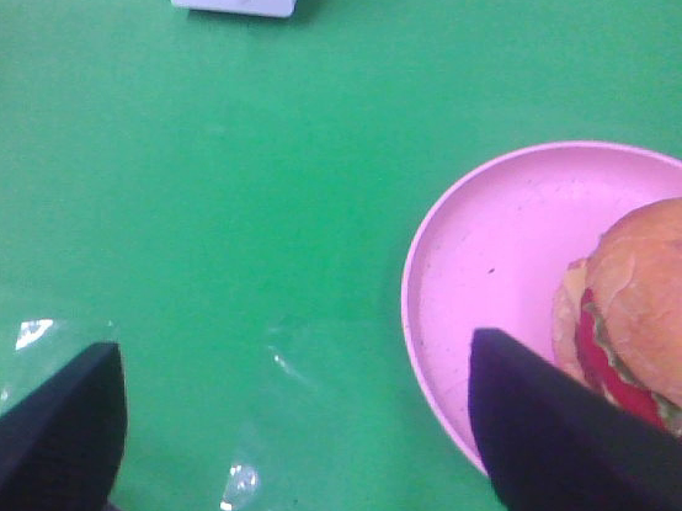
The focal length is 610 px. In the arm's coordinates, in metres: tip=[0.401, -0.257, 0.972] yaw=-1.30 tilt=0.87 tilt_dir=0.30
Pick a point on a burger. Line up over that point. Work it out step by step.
Burger: at (629, 312)
Where the gripper would land: (295, 491)
Offset right in the picture ≈ 0.142 m
Offset up in the picture ≈ 0.060 m
Picture right, in the arm's axes = (cos(yaw), sin(yaw)) = (cos(-1.30), sin(-1.30)) = (0.267, -0.964)
Picture up, in the arm's axes = (-sin(yaw), cos(yaw)) = (0.964, 0.267)
Move = offset right · picture right + offset up · picture up = 0.142 · (0.267, -0.964) + 0.060 · (0.964, 0.267) = (0.096, -0.121) m
New position = tip + move = (0.401, -0.257) + (0.096, -0.121) = (0.497, -0.378) m
Length of the move = √(0.096² + (-0.121)²) = 0.154 m
Lined up already (within 0.02 m)? 0.154 ≥ 0.02, so no
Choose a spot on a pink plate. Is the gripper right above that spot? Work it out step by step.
Pink plate: at (497, 264)
Where the gripper would land: (295, 491)
Offset right in the picture ≈ 0.119 m
Offset up in the picture ≈ 0.118 m
Picture right, in the arm's axes = (cos(yaw), sin(yaw)) = (cos(-1.30), sin(-1.30)) = (0.267, -0.964)
Picture up, in the arm's axes = (-sin(yaw), cos(yaw)) = (0.964, 0.267)
Move = offset right · picture right + offset up · picture up = 0.119 · (0.267, -0.964) + 0.118 · (0.964, 0.267) = (0.146, -0.083) m
New position = tip + move = (0.401, -0.257) + (0.146, -0.083) = (0.547, -0.340) m
Length of the move = √(0.146² + (-0.083)²) = 0.168 m
Lined up (within 0.02 m)? 0.168 ≥ 0.02, so no
